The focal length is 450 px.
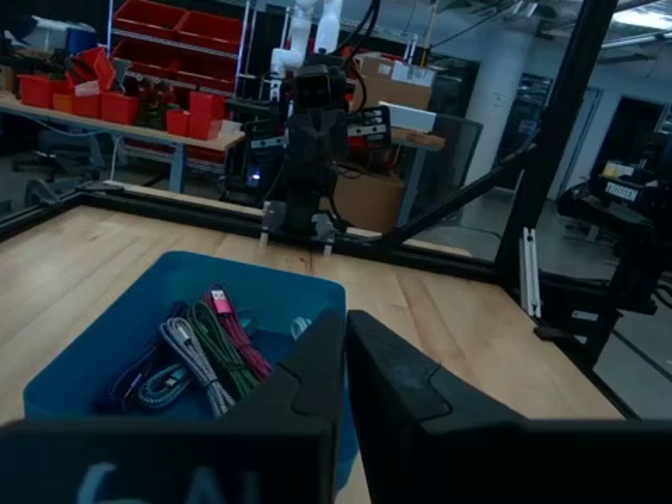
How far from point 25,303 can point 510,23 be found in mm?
5311

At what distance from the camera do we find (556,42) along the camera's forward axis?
475.4 cm

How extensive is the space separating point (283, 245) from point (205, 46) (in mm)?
3481

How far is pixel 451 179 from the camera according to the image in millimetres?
2848

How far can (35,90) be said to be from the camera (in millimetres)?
2058

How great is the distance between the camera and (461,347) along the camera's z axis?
549mm

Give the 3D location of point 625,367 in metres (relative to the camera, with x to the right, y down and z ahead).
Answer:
(1.568, 0.629, 2.533)

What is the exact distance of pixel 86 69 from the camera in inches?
83.52

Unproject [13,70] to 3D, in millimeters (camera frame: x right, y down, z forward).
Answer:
(-1676, -942, 2243)

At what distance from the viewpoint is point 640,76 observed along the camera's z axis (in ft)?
15.429

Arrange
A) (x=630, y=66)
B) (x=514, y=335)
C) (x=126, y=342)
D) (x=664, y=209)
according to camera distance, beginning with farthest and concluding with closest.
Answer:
(x=630, y=66)
(x=664, y=209)
(x=514, y=335)
(x=126, y=342)

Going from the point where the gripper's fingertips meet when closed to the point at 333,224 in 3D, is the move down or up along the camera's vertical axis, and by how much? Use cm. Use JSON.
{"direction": "up", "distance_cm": 6.8}

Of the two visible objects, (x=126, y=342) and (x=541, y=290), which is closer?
(x=126, y=342)

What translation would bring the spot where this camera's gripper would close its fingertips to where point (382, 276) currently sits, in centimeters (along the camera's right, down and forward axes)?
(6.9, 1.9, 61.0)

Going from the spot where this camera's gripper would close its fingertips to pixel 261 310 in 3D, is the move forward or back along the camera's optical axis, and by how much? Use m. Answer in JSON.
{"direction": "forward", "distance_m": 0.327}

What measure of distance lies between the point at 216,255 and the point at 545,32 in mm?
5169

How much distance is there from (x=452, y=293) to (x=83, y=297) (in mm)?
514

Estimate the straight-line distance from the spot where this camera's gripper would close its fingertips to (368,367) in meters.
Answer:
0.026

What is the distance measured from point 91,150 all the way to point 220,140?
136.1cm

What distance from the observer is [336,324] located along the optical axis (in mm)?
96

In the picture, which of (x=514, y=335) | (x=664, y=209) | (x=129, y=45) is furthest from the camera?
(x=129, y=45)

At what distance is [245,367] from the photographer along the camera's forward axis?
1.197ft

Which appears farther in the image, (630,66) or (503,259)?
(630,66)

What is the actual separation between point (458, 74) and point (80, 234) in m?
4.899

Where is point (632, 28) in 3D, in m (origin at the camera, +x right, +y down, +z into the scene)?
(2.908, -2.198, 4.614)

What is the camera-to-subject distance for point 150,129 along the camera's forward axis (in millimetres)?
2065

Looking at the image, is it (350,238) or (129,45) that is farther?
(129,45)
